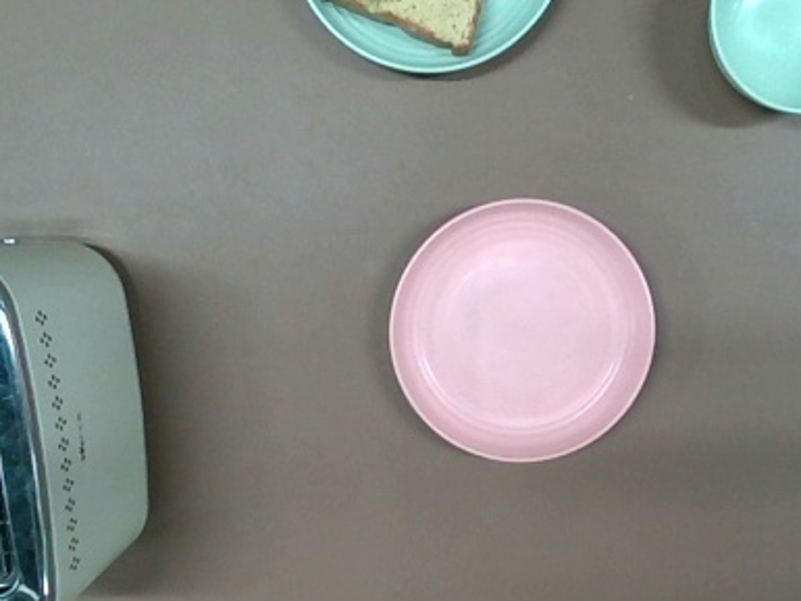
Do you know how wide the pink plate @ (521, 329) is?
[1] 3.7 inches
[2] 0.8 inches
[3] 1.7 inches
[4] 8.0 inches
[4]
